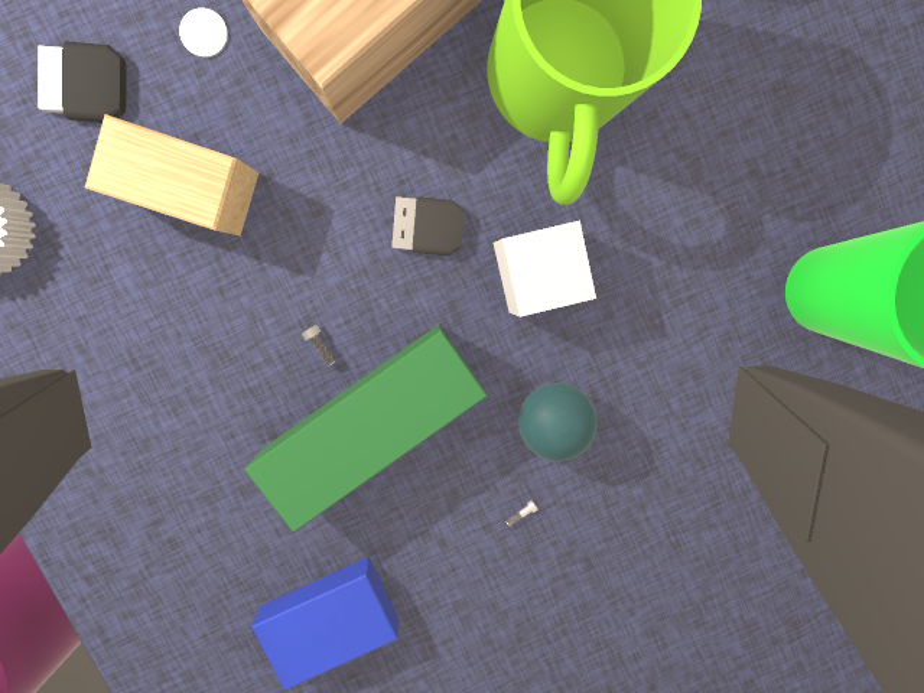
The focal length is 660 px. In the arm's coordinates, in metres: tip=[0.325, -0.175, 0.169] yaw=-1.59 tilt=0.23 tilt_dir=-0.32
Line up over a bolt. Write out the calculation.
Bolt: at (318, 344)
Going straight down, the gripper lands at: (415, 318)
Gap right in the picture ≈ -0.050 m
Gap up in the picture ≈ -0.013 m
Picture right, in the arm's axes = (cos(yaw), sin(yaw)) = (cos(-1.59), sin(-1.59)) = (-0.019, -1.000)
Picture up, in the arm's axes = (-sin(yaw), cos(yaw)) = (1.000, -0.019)
Move = gap right * picture right + gap up * picture up = -0.050 * (-0.019, -1.000) + (-0.013) * (1.000, -0.019) = (-0.012, 0.050) m
Goal = tip + move = (0.325, -0.175) + (-0.012, 0.050) = (0.313, -0.125) m
Length of the move = sqrt((-0.012)^2 + 0.050^2) = 0.051 m
Lined up already (within 0.02 m)? 0.051 >= 0.02, so no
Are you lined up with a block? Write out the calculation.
Block: at (365, 429)
Going straight down, the gripper lands at: (415, 318)
Gap right in the picture ≈ -0.023 m
Gap up in the picture ≈ -0.049 m
Picture right, in the arm's axes = (cos(yaw), sin(yaw)) = (cos(-1.59), sin(-1.59)) = (-0.019, -1.000)
Picture up, in the arm's axes = (-sin(yaw), cos(yaw)) = (1.000, -0.019)
Move = gap right * picture right + gap up * picture up = -0.023 * (-0.019, -1.000) + (-0.049) * (1.000, -0.019) = (-0.049, 0.024) m
Goal = tip + move = (0.325, -0.175) + (-0.049, 0.024) = (0.276, -0.151) m
Length of the move = sqrt((-0.049)^2 + 0.024^2) = 0.055 m
Lined up (within 0.02 m)? 0.055 >= 0.02, so no
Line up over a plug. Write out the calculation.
Plug: at (428, 225)
Going straight down, the gripper lands at: (415, 318)
Gap right in the picture ≈ 0.007 m
Gap up in the picture ≈ 0.047 m
Picture right, in the arm's axes = (cos(yaw), sin(yaw)) = (cos(-1.59), sin(-1.59)) = (-0.019, -1.000)
Picture up, in the arm's axes = (-sin(yaw), cos(yaw)) = (1.000, -0.019)
Move = gap right * picture right + gap up * picture up = 0.007 * (-0.019, -1.000) + 0.047 * (1.000, -0.019) = (0.047, -0.008) m
Goal = tip + move = (0.325, -0.175) + (0.047, -0.008) = (0.372, -0.183) m
Length of the move = sqrt(0.047^2 + (-0.008)^2) = 0.048 m
Lined up already (within 0.02 m)? 0.048 >= 0.02, so no
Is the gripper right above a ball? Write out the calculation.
Ball: at (558, 422)
Going straight down, the gripper lands at: (415, 318)
Gap right in the picture ≈ 0.068 m
Gap up in the picture ≈ -0.048 m
Picture right, in the arm's axes = (cos(yaw), sin(yaw)) = (cos(-1.59), sin(-1.59)) = (-0.019, -1.000)
Picture up, in the arm's axes = (-sin(yaw), cos(yaw)) = (1.000, -0.019)
Move = gap right * picture right + gap up * picture up = 0.068 * (-0.019, -1.000) + (-0.048) * (1.000, -0.019) = (-0.049, -0.067) m
Goal = tip + move = (0.325, -0.175) + (-0.049, -0.067) = (0.276, -0.242) m
Length of the move = sqrt((-0.049)^2 + (-0.067)^2) = 0.083 m
Lined up (within 0.02 m)? 0.083 >= 0.02, so no
